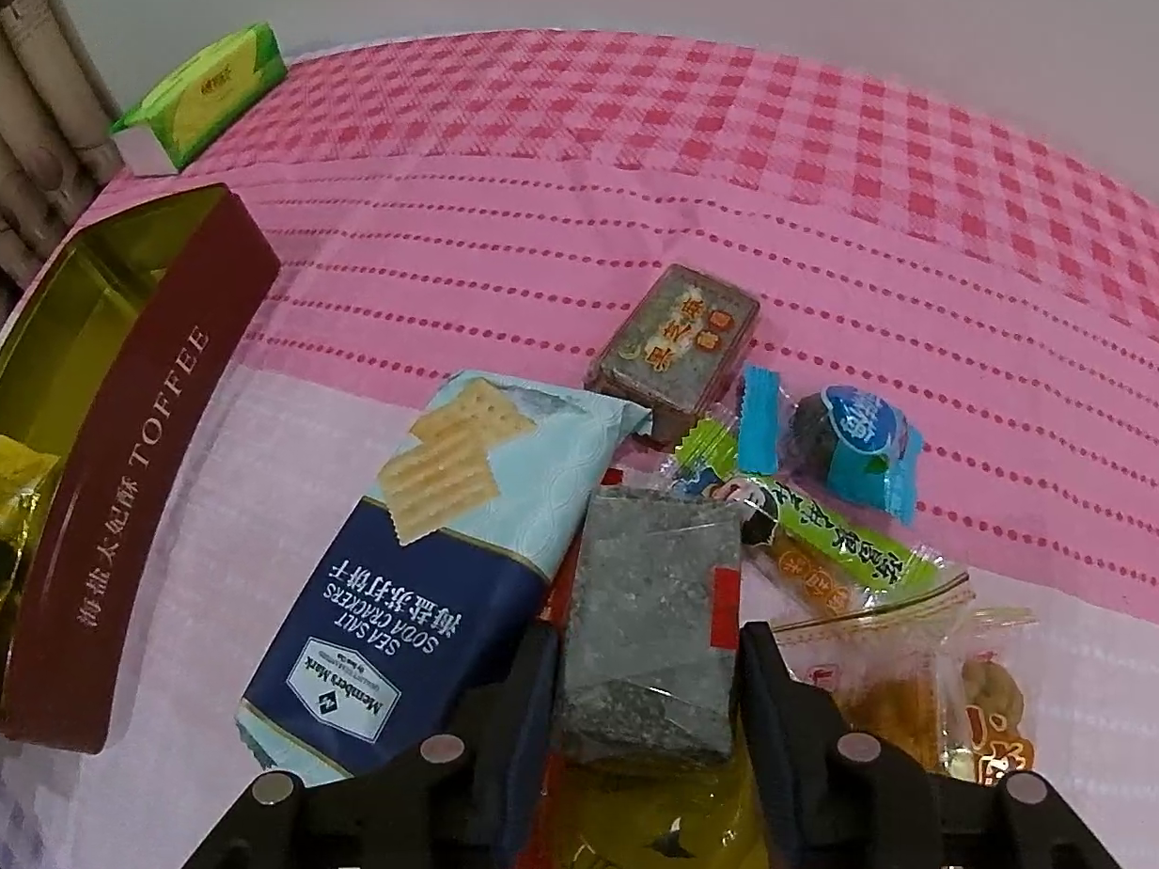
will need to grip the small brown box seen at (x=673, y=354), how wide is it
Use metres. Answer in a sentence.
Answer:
The span of the small brown box seen at (x=673, y=354) from edge to edge is 0.034 metres.
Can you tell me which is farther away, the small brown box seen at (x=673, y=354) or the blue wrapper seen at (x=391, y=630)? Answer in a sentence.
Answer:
Of the small brown box seen at (x=673, y=354) and the blue wrapper seen at (x=391, y=630), the one sitting further away is the small brown box.
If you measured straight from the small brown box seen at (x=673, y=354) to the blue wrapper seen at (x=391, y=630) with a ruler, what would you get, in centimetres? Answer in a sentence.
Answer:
Measured point to point, the small brown box seen at (x=673, y=354) and the blue wrapper seen at (x=391, y=630) are 9.7 centimetres apart.
